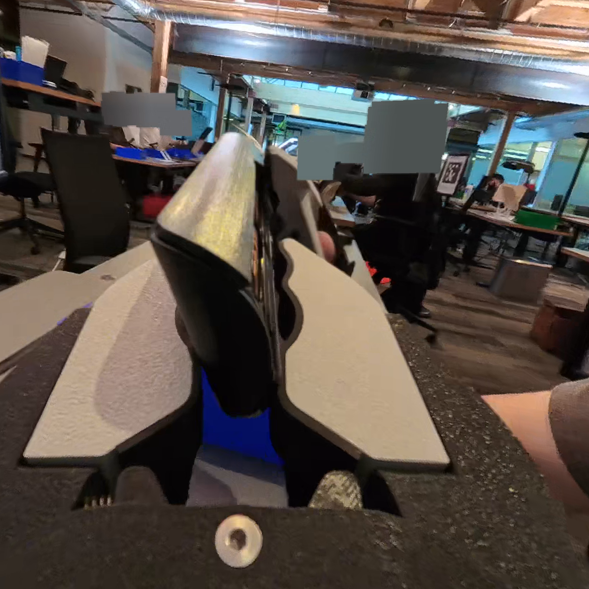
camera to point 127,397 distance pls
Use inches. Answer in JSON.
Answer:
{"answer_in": 2.7}
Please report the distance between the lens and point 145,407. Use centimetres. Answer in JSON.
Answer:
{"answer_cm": 6.9}
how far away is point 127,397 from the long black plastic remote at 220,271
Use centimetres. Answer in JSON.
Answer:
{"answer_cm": 3.1}
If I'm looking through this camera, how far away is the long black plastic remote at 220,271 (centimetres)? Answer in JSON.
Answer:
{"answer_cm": 6.2}
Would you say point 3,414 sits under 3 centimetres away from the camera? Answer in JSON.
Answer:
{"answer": false}
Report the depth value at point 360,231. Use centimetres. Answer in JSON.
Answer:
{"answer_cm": 236.5}
